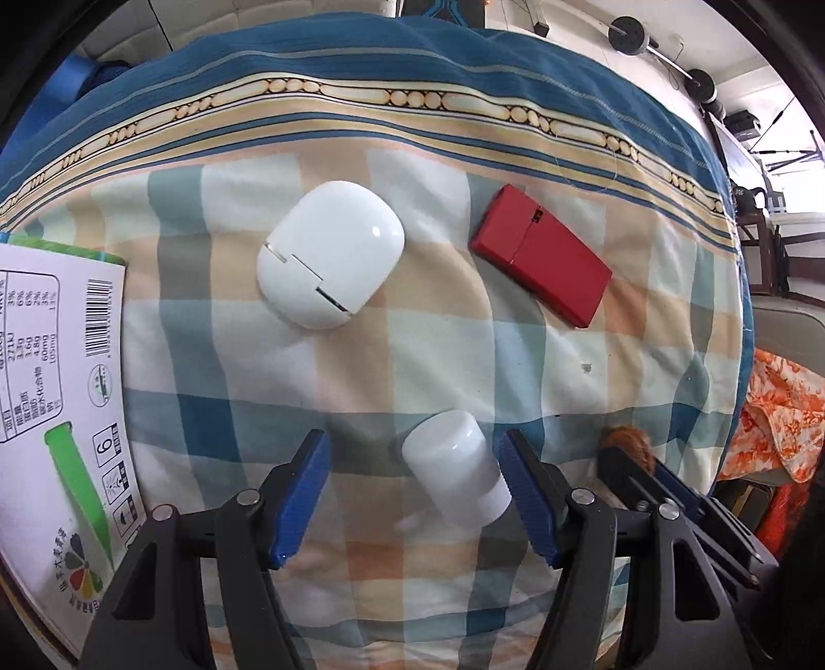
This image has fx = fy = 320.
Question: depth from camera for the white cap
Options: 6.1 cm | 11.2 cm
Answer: 11.2 cm

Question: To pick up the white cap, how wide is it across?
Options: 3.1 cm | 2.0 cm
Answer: 3.1 cm

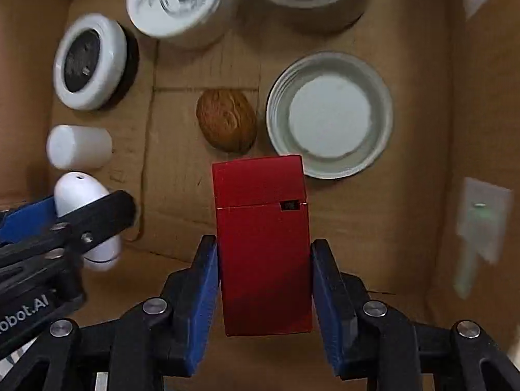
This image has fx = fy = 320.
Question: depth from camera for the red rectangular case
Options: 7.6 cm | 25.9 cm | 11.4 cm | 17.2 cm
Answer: 11.4 cm

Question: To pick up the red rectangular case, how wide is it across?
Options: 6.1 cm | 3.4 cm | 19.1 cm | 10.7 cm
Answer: 3.4 cm

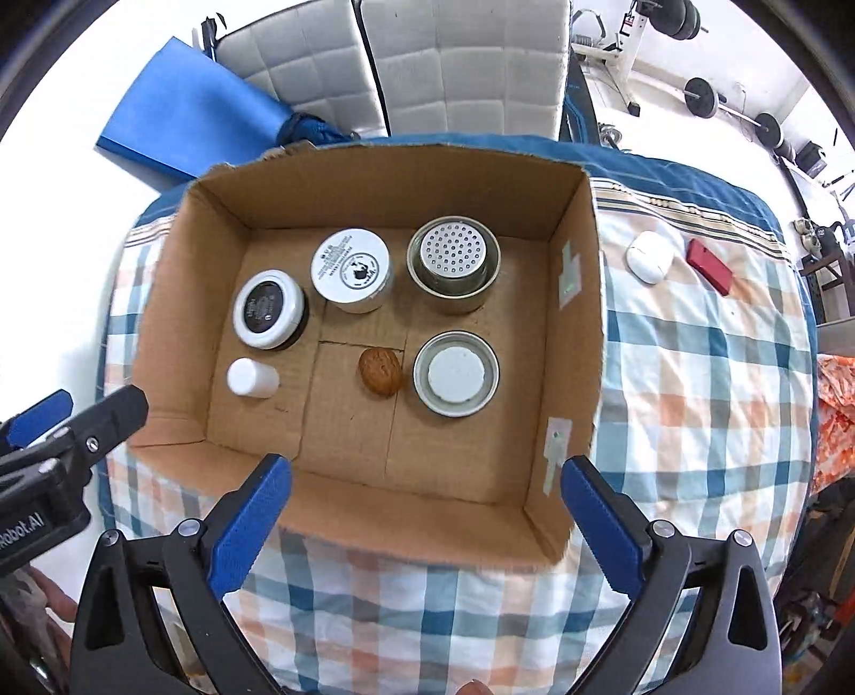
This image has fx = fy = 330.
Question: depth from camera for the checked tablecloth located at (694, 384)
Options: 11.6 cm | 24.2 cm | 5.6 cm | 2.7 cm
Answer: 24.2 cm

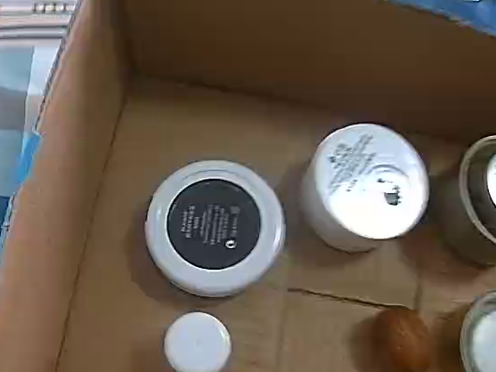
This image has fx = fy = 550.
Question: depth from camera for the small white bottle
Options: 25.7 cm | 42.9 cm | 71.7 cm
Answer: 25.7 cm

